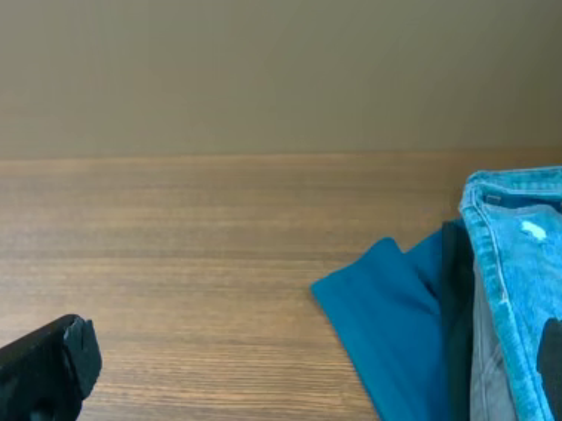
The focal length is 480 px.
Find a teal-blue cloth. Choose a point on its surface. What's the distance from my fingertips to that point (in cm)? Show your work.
Where the fingertips would meet: at (317, 341), depth ≈ 9.5 cm
Teal-blue cloth: at (377, 297), depth ≈ 36.3 cm
Ahead = object depth − fingertip depth = 36.3 − 9.5 = 26.8 cm
Right of the fingertips ≈ 4.4 cm
Down from the fingertips ≈ 6.5 cm
Distance = √(ahead² + right² + down²) = √(26.8² + 4.4² + 6.5²) = 27.9 cm
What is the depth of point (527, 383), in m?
0.244
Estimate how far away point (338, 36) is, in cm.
56.4
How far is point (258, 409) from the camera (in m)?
0.294
